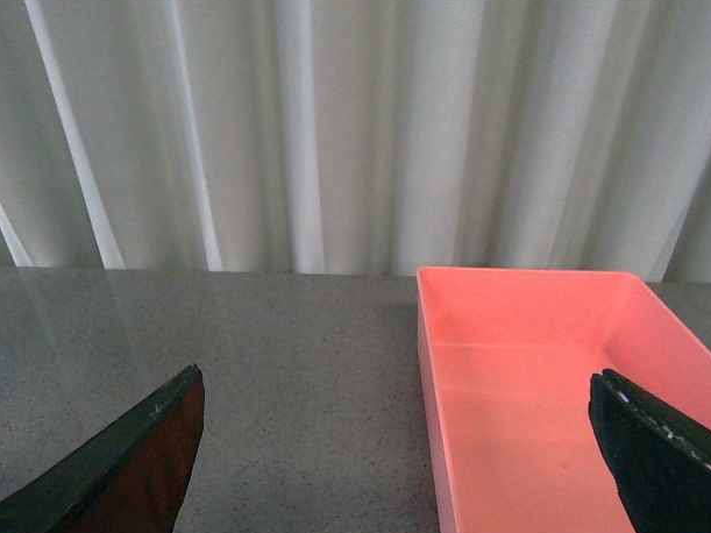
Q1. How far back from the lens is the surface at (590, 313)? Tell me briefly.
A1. In this image, the depth of the surface at (590, 313) is roughly 532 mm.

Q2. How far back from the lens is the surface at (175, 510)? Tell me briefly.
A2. In this image, the depth of the surface at (175, 510) is roughly 88 mm.

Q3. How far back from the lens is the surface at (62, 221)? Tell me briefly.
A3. In this image, the depth of the surface at (62, 221) is roughly 714 mm.

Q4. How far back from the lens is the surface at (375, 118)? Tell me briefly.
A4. In this image, the depth of the surface at (375, 118) is roughly 621 mm.

